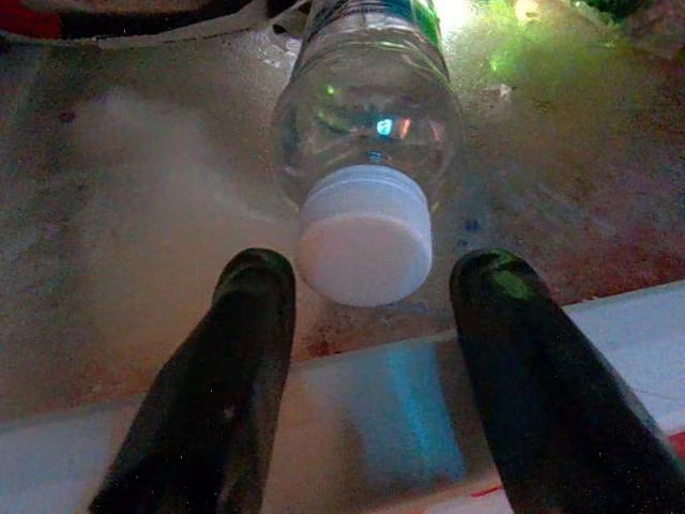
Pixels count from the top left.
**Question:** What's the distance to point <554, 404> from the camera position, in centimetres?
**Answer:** Maybe 6.1 cm.

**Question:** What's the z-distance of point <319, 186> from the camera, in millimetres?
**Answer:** Somewhere near 95 mm.

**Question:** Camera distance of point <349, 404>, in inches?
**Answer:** Approximately 3.5 in.

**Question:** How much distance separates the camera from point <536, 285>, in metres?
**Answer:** Approximately 0.079 m.

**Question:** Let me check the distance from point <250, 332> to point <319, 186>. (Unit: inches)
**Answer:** ~1.5 in

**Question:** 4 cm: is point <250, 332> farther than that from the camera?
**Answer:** Yes

